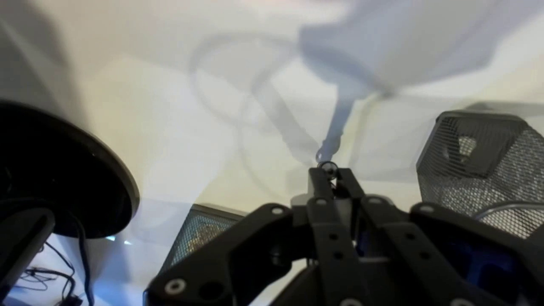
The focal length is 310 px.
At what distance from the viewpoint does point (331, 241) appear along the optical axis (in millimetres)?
95

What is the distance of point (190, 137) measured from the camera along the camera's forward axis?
30.0cm

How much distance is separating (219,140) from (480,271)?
9.33 inches

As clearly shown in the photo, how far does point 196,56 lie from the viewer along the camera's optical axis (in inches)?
9.59

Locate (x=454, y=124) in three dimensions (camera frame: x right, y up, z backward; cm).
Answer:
(14.4, 2.5, -25.0)

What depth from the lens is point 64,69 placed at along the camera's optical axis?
261 millimetres

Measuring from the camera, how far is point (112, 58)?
25.0 cm

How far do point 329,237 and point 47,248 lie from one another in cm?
54.1

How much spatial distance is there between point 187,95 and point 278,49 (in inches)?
3.50

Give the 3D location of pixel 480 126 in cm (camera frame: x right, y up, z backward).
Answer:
(16.2, 2.3, -24.7)

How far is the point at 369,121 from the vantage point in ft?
0.90

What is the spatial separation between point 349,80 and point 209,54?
4.41 inches

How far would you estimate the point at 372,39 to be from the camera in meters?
0.23

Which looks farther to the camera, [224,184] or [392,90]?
[224,184]

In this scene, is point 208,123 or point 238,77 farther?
point 208,123

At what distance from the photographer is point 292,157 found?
309mm

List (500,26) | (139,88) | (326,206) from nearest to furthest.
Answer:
(326,206)
(500,26)
(139,88)

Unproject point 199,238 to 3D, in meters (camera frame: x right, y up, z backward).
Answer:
(-0.082, -0.091, -0.340)

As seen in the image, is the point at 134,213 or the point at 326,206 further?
the point at 134,213

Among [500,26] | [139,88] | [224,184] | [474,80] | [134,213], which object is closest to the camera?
[500,26]

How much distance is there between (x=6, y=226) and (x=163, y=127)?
0.524 feet

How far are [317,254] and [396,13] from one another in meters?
0.19

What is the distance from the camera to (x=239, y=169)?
32.5 cm
